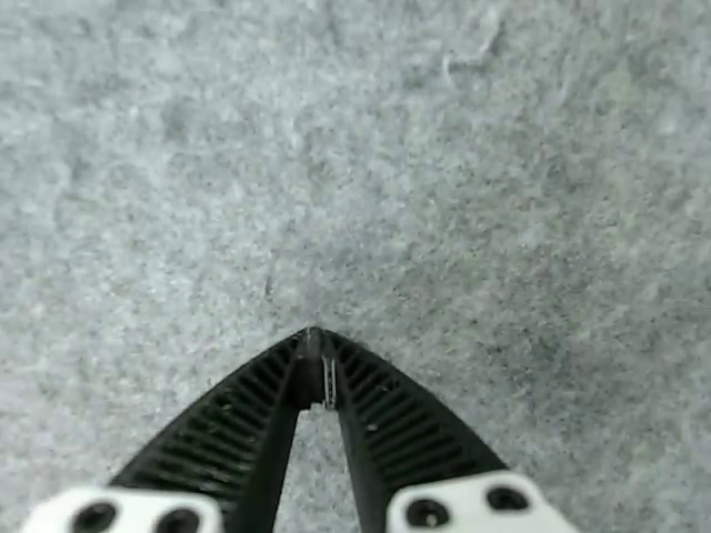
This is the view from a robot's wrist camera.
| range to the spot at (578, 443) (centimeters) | 13.0 |
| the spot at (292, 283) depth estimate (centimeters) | 11.9 |
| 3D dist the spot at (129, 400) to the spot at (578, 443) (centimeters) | 11.4 |
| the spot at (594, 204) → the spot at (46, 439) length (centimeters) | 14.4 |
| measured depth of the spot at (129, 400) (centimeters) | 12.5 |
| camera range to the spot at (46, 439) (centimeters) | 12.7 |
